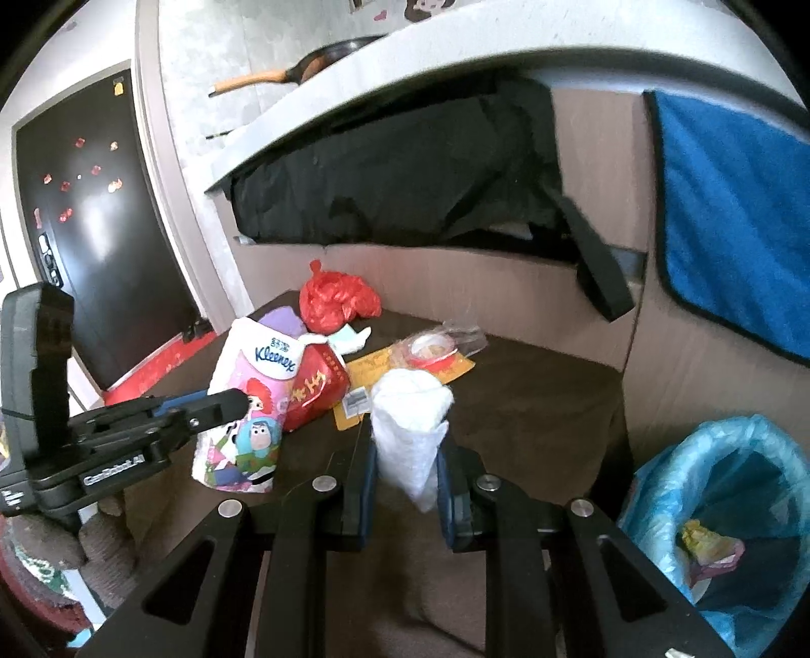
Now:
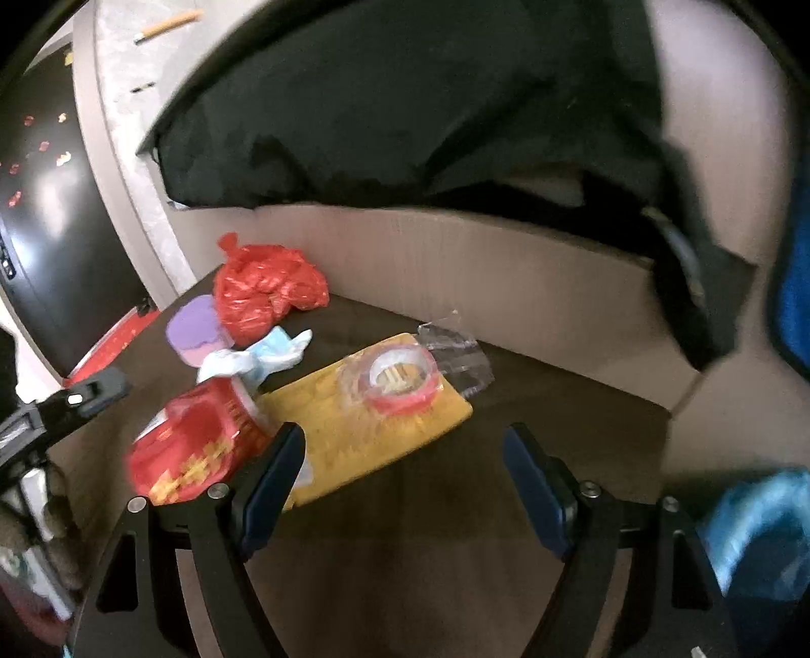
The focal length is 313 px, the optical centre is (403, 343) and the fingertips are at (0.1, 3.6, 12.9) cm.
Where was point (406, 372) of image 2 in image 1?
[434, 350]
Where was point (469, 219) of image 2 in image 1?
[471, 252]
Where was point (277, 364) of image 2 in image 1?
[347, 348]
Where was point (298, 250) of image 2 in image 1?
[359, 277]
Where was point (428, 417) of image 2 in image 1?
[448, 372]
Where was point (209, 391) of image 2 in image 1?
[311, 348]
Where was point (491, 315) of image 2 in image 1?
[490, 312]
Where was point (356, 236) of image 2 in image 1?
[401, 267]
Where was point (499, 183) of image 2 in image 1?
[485, 230]
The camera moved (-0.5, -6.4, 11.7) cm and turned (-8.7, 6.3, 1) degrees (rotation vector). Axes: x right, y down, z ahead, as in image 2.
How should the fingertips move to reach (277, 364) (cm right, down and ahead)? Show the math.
Same point in image 1: (347, 348)
Lens distortion: small
With the camera's turn undone = (347, 348) rotated by (8.7, -6.3, -1) degrees = (310, 301)
Shift in y = 301 - 364 = -63 px
Pixels from centre = 301 - 343 = -42 px
Depth = (focal length * move down - pixels from centre * move ahead) / shift = (313 * (-6.4) - (-42) * 11.7) / (-63) = (-2003.2 - (-491.4)) / (-63) = -1511.8 / (-63) = 24.0 cm
Right of the camera ≈ -10.3 cm
Down from the camera ≈ 1.7 cm
Offset = (right, down, depth) - fingertips = (-10.3, 1.7, 24.0) - (0.1, 3.6, 12.9) = (-10.4, -1.9, 11.1) cm
Between the fingers? no
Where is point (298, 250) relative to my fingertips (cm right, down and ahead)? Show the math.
Same point in image 1: (359, 277)
Lens distortion: too large to triangulate
Depth ≈ 29.2 cm
Right of the camera ≈ -10.6 cm
Down from the camera ≈ -9.4 cm
Offset = (right, down, depth) - fingertips = (-10.6, -9.4, 29.2) - (0.1, 3.6, 12.9) = (-10.7, -13.0, 16.3) cm
Between the fingers? no
